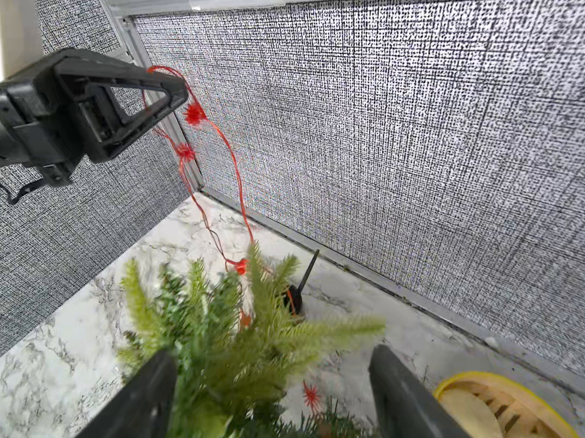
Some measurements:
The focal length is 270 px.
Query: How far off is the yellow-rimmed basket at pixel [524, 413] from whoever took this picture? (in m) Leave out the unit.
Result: 0.340
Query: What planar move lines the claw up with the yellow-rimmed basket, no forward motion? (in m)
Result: 0.314 right / 0.277 down
